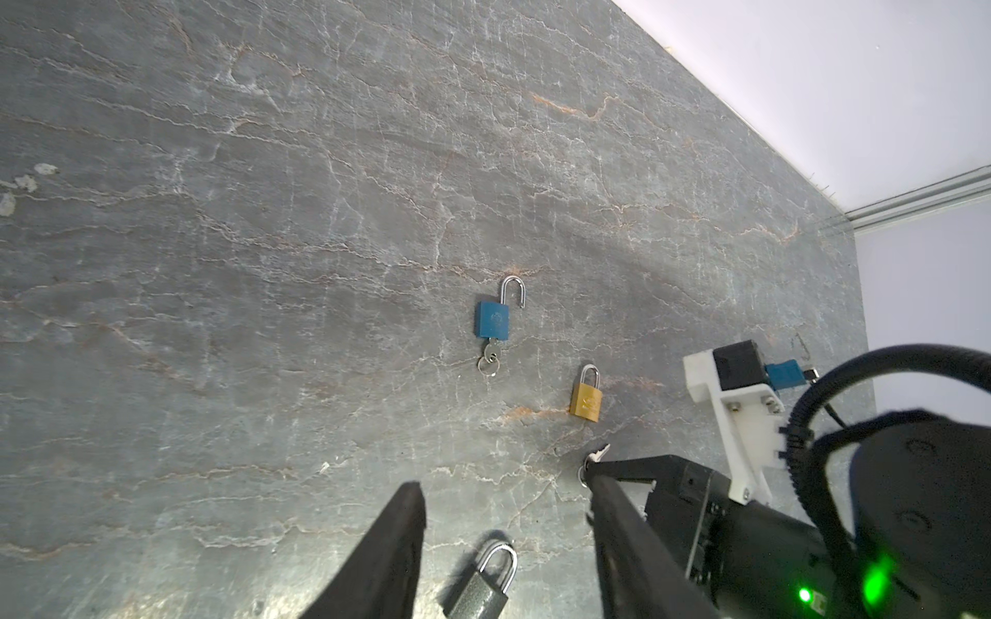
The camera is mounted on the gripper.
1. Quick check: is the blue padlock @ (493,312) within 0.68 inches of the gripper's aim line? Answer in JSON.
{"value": false}
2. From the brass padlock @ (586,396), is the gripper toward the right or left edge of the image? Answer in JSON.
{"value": "left"}
